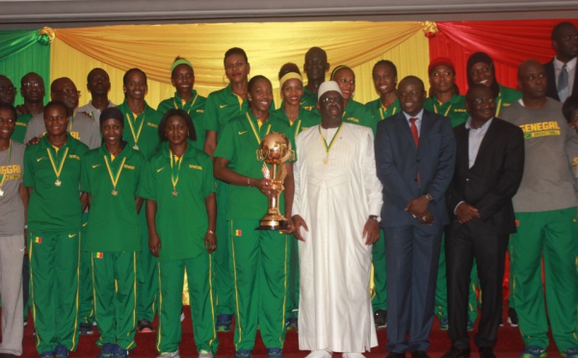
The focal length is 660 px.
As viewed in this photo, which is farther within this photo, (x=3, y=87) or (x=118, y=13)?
(x=118, y=13)

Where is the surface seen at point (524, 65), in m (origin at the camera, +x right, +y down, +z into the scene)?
(2.07, -0.99, 5.75)

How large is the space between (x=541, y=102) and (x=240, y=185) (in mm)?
2716

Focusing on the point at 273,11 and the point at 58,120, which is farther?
the point at 273,11

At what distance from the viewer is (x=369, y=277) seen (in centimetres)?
538

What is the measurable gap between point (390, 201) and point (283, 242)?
0.94 metres

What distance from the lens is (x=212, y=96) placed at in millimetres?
6375

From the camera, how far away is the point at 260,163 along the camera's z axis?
5.56 metres

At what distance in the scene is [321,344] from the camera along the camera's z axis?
5.19 m

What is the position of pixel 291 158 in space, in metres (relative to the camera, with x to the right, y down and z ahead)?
(0.02, -0.17, 5.48)

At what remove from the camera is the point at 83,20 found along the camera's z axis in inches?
346

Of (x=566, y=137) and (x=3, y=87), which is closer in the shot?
(x=566, y=137)

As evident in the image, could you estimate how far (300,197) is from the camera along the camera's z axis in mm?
5480

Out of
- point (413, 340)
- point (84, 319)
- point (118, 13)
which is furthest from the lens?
point (118, 13)

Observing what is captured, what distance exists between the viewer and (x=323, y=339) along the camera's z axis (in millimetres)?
5207

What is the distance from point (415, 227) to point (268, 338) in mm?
1516

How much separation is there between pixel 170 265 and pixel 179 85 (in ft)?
6.94

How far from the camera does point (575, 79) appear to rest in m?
6.42

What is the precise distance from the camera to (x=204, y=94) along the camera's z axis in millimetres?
9031

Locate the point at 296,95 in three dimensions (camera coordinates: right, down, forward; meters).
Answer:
(0.07, -0.75, 5.92)

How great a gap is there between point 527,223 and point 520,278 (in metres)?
0.46

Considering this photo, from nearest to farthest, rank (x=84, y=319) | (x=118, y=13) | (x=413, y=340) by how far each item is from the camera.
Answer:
(x=413, y=340) < (x=84, y=319) < (x=118, y=13)

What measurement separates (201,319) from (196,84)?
4.35m
